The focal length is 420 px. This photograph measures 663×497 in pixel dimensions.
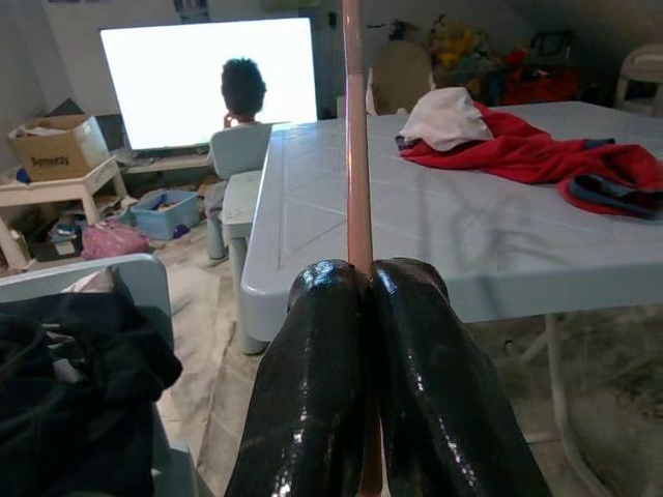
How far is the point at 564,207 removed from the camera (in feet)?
1.45

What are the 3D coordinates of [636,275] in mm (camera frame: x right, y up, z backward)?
(246, -23, -334)

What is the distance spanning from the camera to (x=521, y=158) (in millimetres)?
537

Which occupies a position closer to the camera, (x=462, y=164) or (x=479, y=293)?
(x=479, y=293)

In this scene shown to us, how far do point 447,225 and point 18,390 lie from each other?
1.442ft

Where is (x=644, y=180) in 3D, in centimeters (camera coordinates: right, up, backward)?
(35.7, 7.7, -47.3)

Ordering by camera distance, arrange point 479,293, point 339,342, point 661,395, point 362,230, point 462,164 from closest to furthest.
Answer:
point 339,342, point 362,230, point 479,293, point 462,164, point 661,395

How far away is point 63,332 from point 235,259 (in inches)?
31.08

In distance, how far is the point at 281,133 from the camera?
905mm

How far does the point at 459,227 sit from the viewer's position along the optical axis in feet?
1.36

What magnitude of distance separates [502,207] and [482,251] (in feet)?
0.38

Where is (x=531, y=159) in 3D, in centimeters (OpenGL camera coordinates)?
(25.6, 11.3, -53.4)

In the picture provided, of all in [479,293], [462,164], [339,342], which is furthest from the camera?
[462,164]

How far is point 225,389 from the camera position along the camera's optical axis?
129.4 cm

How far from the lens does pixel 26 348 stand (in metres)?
0.42

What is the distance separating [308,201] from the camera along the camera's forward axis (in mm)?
502

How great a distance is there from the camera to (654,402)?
116.3cm

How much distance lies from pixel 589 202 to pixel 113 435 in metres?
0.54

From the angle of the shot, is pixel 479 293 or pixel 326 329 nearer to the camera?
pixel 326 329

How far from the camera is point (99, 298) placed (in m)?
0.56

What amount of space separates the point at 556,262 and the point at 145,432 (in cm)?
43.5

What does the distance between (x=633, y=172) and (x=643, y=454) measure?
897 millimetres

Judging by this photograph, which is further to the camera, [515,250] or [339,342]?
[515,250]
